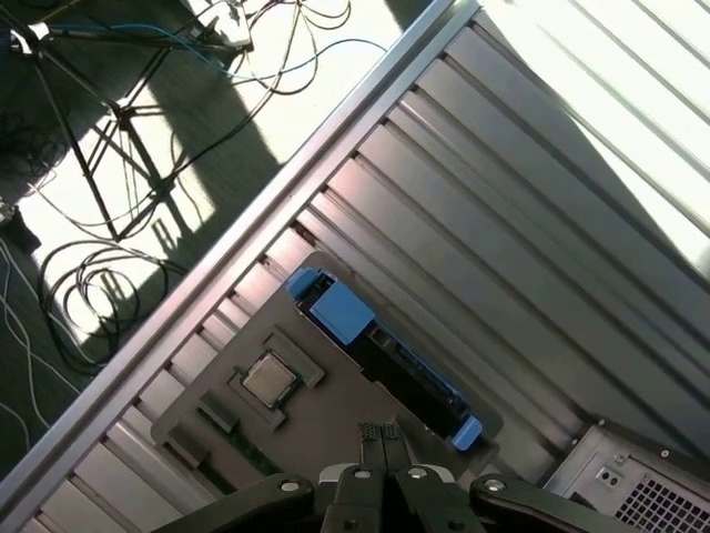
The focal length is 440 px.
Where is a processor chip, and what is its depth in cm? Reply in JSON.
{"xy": [270, 380], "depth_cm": 34.9}
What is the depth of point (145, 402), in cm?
36.9
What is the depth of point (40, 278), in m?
1.196
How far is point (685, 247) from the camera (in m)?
0.388
